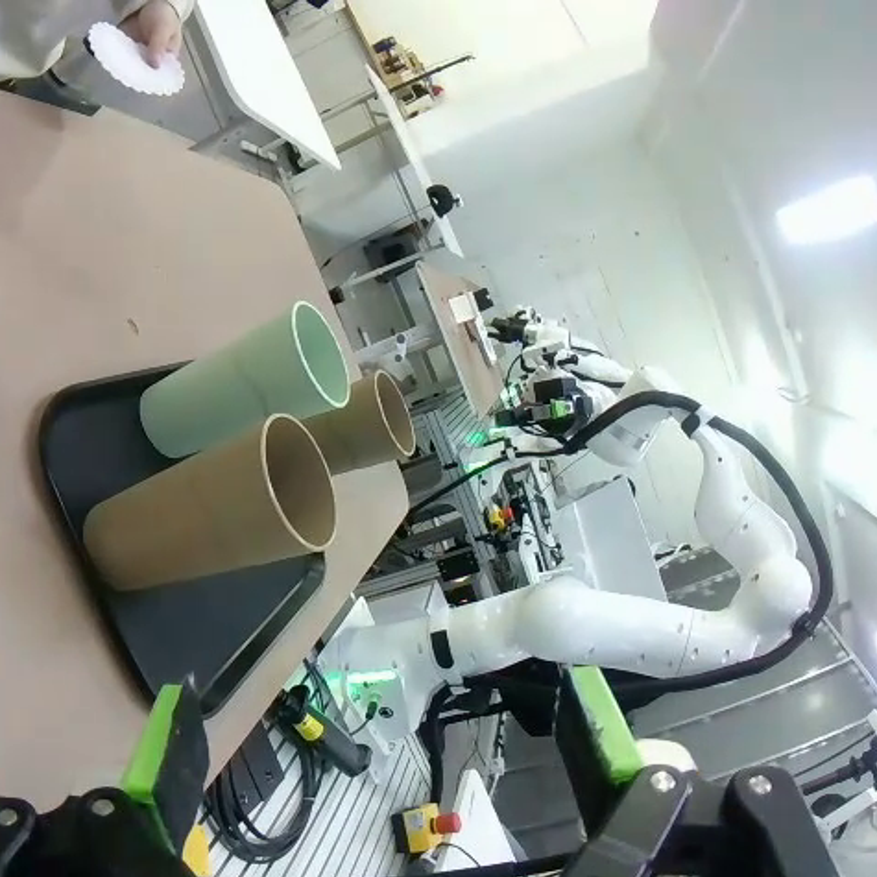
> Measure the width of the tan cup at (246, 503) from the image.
7.1 centimetres.
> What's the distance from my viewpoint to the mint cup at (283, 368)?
46.5 centimetres.
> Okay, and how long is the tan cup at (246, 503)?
16.6 centimetres.
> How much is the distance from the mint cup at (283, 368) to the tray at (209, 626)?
21.9 centimetres.
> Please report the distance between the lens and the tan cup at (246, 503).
36.5 centimetres.
